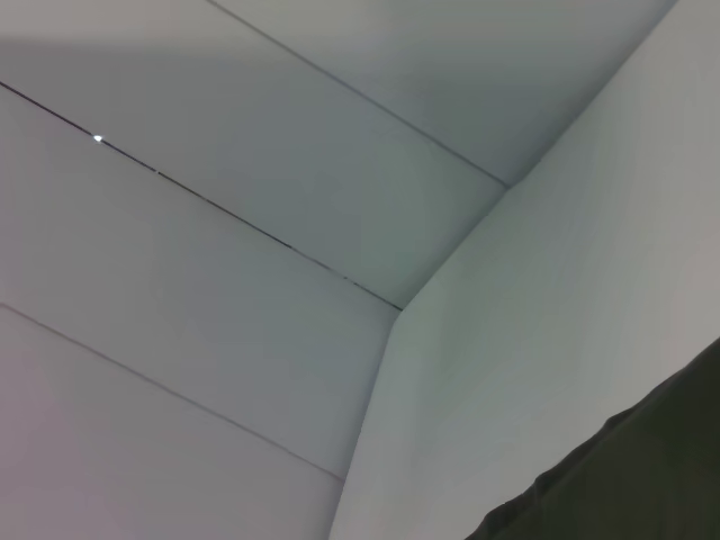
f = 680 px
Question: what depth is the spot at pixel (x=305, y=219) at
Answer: 125.1 centimetres

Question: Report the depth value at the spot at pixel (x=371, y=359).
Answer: 124.6 centimetres

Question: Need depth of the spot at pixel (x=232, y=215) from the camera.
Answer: 129.0 centimetres

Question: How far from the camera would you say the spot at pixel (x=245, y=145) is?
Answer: 117.8 centimetres

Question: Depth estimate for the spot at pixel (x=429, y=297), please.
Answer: 119.7 centimetres

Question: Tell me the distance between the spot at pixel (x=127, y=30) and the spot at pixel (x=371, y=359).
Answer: 68.5 centimetres

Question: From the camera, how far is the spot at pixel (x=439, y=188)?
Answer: 113.3 centimetres

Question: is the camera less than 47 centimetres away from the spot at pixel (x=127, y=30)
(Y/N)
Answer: N

